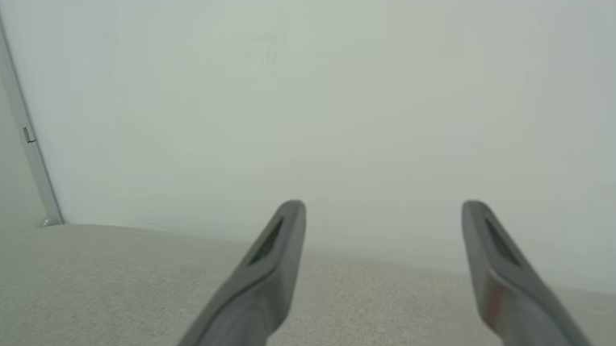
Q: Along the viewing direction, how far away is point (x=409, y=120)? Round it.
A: 0.63 metres
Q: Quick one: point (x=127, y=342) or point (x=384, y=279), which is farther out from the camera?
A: point (x=384, y=279)
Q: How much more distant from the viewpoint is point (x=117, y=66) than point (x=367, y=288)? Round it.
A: 0.45 metres
